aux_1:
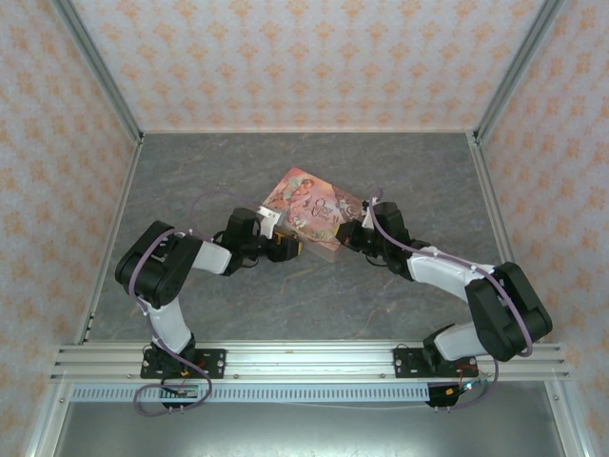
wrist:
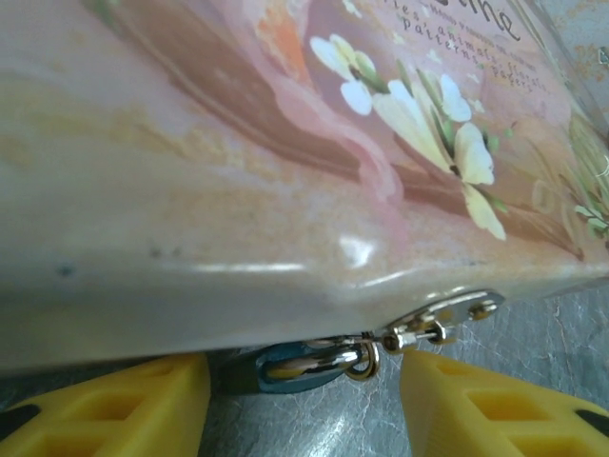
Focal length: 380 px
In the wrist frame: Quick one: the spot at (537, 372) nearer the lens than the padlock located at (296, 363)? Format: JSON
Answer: {"value": false}
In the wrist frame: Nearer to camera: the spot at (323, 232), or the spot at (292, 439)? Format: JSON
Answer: {"value": "spot at (323, 232)"}
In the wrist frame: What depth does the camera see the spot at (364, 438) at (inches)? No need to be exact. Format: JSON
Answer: {"value_in": 5}
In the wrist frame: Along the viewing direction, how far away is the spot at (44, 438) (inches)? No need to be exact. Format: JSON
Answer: {"value_in": 2}
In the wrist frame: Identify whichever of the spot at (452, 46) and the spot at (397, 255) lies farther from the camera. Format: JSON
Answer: {"value": "spot at (452, 46)"}
